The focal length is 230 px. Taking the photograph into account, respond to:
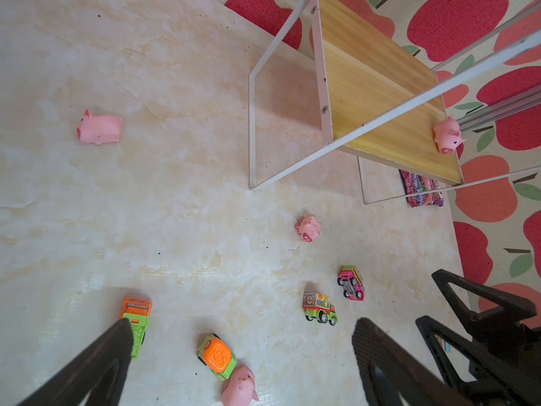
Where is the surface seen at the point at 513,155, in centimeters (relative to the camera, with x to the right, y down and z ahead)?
(66.4, -12.3, 71.1)

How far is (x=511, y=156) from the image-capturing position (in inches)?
28.08

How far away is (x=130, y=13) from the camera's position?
303 mm

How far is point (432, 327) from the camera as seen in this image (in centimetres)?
23.8

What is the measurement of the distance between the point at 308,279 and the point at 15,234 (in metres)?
0.37

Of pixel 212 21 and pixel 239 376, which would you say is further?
pixel 212 21

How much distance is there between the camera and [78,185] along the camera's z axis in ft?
0.75

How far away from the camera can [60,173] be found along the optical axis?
0.22 meters

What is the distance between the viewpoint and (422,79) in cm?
40.0

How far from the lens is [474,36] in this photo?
53.5cm

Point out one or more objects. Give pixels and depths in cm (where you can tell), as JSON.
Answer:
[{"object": "orange-topped car", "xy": [217, 356], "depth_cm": 24.7}, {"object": "green-and-orange truck", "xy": [135, 316]}]

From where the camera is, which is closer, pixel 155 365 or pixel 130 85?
pixel 155 365

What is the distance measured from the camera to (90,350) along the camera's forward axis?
0.07 m

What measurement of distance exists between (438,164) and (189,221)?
0.37 m

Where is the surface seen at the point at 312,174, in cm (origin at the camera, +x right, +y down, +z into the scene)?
(7.7, -5.2, 44.7)

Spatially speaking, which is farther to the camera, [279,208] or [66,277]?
[279,208]

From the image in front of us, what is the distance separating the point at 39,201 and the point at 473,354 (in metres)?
0.43

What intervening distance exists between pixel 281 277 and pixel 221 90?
29.9 cm
